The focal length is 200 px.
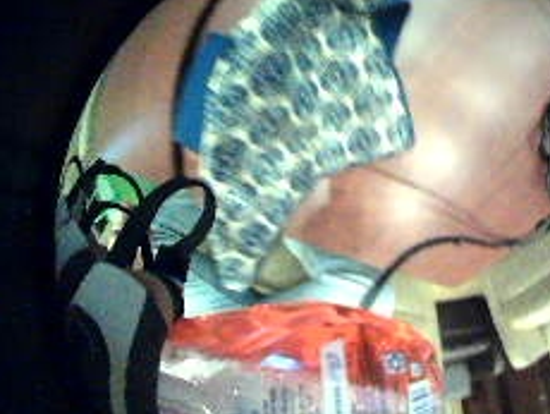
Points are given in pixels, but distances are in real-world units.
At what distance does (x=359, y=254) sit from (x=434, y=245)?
119mm

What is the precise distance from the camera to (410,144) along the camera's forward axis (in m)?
0.163

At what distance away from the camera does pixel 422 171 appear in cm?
17.3

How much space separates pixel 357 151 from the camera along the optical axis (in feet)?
0.612

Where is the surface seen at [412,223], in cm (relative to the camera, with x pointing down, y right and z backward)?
(2.0, 17.8, -21.2)

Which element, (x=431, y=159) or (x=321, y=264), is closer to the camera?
(x=431, y=159)

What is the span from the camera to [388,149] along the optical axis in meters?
0.174

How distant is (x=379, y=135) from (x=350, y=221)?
125 millimetres

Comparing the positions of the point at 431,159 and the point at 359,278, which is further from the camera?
the point at 359,278

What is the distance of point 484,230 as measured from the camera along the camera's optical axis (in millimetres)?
162

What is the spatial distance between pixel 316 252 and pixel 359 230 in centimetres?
25.4

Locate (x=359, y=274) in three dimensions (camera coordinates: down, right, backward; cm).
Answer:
(15.6, 18.8, -40.3)

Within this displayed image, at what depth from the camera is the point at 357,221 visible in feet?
0.808

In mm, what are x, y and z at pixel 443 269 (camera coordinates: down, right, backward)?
(107, 278, -231)

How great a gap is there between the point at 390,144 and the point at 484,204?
0.521ft

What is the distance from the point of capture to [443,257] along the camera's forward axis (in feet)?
0.715

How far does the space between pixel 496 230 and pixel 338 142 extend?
10.75 inches

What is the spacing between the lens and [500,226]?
0.469 feet

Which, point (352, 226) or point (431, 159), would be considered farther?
point (352, 226)

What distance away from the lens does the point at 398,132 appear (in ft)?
0.525

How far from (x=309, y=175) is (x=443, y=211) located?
17.8cm
